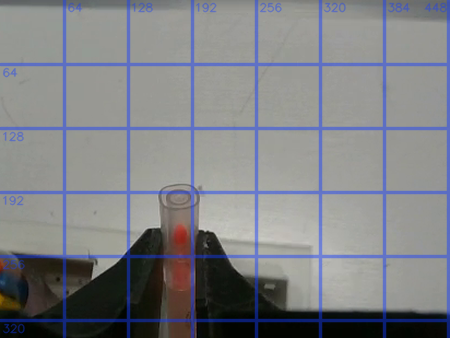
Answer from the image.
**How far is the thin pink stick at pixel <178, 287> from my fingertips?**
1.6 centimetres

